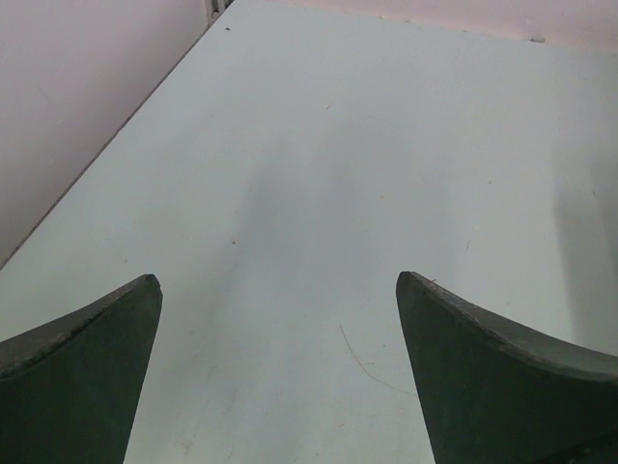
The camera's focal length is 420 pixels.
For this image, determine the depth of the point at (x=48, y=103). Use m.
Looks like 0.31 m.
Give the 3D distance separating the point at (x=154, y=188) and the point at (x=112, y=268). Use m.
That's roughly 0.07 m.
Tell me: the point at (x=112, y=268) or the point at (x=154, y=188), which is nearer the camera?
The point at (x=112, y=268).
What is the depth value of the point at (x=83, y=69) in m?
The camera is 0.33 m from the point at (x=83, y=69).
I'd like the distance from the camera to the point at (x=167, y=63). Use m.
0.44 m.
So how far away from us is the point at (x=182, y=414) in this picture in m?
It's roughly 0.23 m from the lens.
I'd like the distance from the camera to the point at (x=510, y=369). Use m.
0.08 m.
